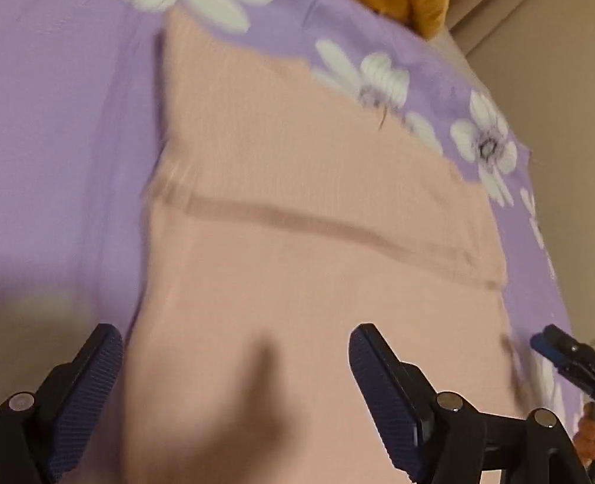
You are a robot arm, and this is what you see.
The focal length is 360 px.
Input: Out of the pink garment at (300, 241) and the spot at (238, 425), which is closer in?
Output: The spot at (238, 425).
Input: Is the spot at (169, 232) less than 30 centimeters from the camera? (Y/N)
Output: Y.
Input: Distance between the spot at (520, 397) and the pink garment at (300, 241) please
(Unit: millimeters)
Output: Approx. 323 millimeters.
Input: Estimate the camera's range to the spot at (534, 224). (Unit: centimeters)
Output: Approx. 69.7 centimeters.
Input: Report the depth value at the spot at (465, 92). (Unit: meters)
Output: Approx. 0.533 meters.
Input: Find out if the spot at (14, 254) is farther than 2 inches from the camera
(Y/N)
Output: Y.
